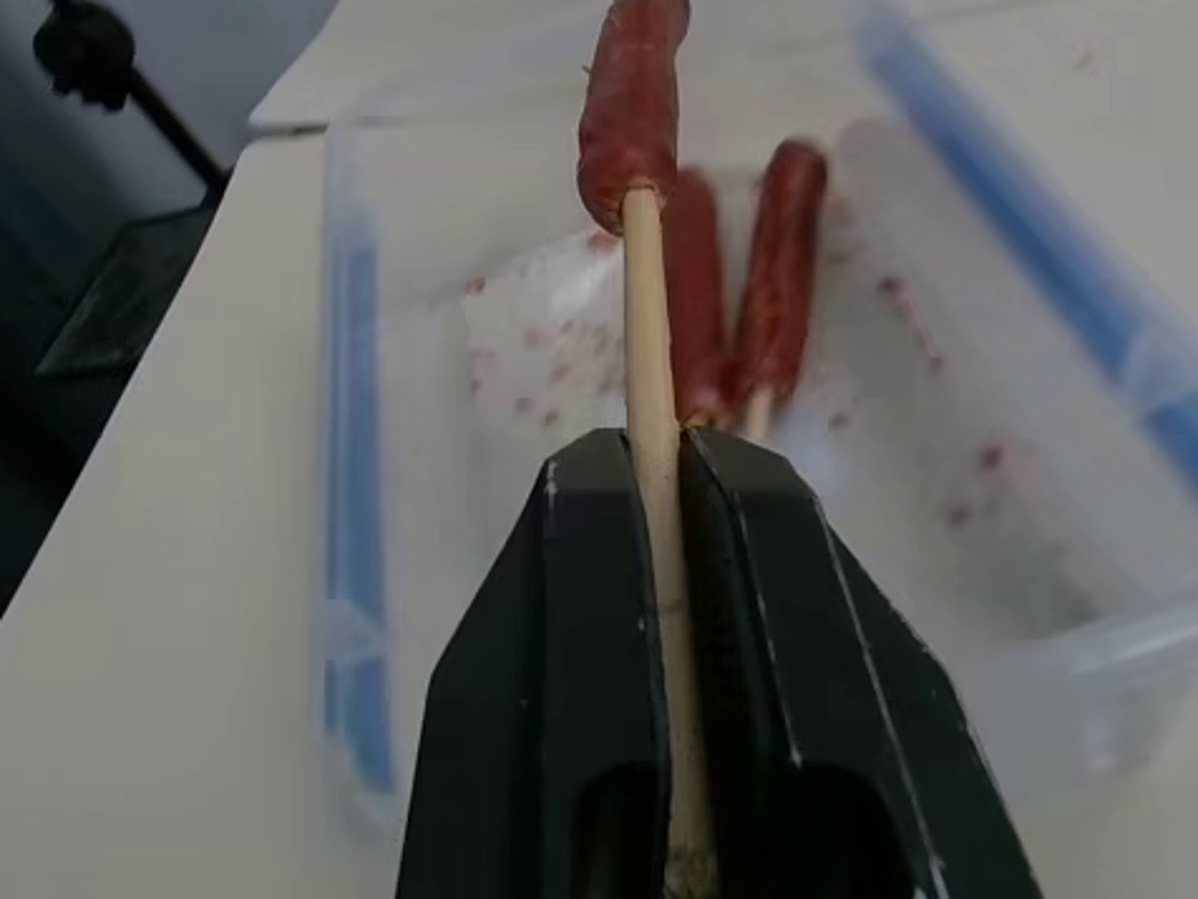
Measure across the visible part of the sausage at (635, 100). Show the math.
Actual size ≈ 1.4 cm
Edge pixels: (586, 96), (679, 104)
Size in pixels = √((679 − 586)² + (104 − 96)²) = 93 px
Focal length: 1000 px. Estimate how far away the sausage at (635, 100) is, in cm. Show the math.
Distance = focal length × actual size ÷ size in pixels = 1000 × 1.4 ÷ 93 = 15.1 cm
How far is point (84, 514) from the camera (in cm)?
31.8
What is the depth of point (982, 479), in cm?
21.3
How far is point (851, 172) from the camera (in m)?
0.297
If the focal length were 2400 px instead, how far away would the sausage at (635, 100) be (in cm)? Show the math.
Distance = focal length × actual size ÷ size in pixels = 2400 × 1.4 ÷ 93 = 36.1 cm
